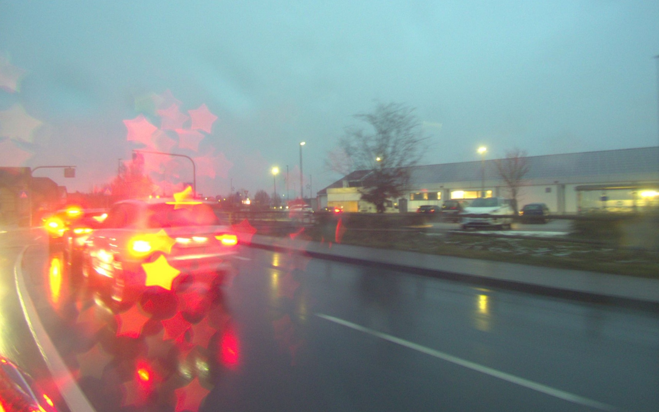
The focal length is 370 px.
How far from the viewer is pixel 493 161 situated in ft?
106

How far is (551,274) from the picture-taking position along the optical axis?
8.18m

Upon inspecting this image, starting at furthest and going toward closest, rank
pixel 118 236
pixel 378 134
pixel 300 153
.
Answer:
1. pixel 300 153
2. pixel 378 134
3. pixel 118 236

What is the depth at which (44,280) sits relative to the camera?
775 cm

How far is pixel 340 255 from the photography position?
35.6 feet

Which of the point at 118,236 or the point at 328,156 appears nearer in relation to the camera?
the point at 118,236

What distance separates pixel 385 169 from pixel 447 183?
28.6 meters

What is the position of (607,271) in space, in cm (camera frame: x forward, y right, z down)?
(753, 552, 126)

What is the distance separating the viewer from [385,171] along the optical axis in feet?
66.8

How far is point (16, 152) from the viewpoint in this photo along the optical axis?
3282 centimetres

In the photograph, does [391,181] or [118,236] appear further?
[391,181]

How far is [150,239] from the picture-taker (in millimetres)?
5208

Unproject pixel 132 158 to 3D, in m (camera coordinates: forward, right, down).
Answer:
(28.50, -15.73, -3.70)

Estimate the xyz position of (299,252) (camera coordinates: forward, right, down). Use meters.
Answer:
(11.97, -0.97, 1.49)

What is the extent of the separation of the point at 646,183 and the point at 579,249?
78.6ft

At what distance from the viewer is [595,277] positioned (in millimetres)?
7603

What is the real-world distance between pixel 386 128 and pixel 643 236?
12411 mm

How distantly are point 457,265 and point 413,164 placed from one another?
13.8 meters

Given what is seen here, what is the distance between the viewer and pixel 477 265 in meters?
8.92

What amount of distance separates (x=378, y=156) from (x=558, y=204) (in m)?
29.3

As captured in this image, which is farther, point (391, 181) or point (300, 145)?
point (300, 145)

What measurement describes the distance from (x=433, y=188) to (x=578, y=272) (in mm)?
40762

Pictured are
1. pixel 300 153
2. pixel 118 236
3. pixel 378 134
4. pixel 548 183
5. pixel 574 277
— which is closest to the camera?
pixel 118 236
